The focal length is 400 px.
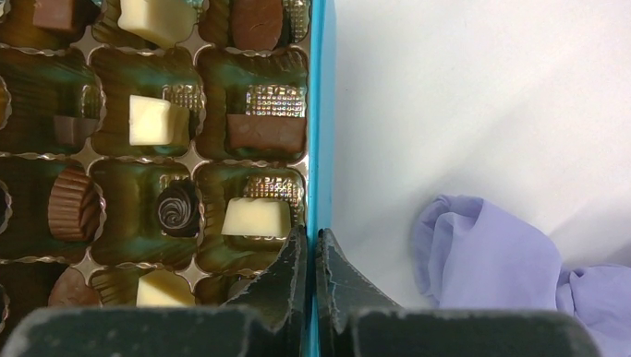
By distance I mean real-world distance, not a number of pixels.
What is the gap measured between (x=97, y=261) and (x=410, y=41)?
208 millimetres

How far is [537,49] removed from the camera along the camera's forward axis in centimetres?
25.8

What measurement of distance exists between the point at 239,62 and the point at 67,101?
0.090m

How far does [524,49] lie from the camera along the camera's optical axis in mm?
256

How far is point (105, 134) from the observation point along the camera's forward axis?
0.577ft

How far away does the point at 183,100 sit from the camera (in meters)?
0.183

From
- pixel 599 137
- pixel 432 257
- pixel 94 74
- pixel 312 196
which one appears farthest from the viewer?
pixel 599 137

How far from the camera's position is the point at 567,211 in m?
0.261

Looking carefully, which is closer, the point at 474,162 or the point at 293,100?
the point at 293,100

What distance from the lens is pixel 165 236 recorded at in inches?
7.31

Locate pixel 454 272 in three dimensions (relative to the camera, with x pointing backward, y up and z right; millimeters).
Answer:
(-179, -43, 63)

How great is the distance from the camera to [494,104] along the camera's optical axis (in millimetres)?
254

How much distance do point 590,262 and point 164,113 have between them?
0.914 ft

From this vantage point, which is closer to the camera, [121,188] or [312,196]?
[312,196]

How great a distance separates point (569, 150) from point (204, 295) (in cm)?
24.4

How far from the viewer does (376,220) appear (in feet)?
0.795

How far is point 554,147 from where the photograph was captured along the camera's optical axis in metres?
0.260

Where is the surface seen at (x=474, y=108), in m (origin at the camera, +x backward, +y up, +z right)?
(-0.251, 0.044, 0.100)

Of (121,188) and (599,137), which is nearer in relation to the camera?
(121,188)

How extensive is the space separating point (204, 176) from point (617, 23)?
28.5 centimetres

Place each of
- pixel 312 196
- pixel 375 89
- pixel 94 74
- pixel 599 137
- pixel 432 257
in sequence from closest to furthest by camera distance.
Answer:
1. pixel 312 196
2. pixel 94 74
3. pixel 432 257
4. pixel 375 89
5. pixel 599 137

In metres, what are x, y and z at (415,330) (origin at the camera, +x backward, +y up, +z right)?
(-0.033, -0.013, 0.008)
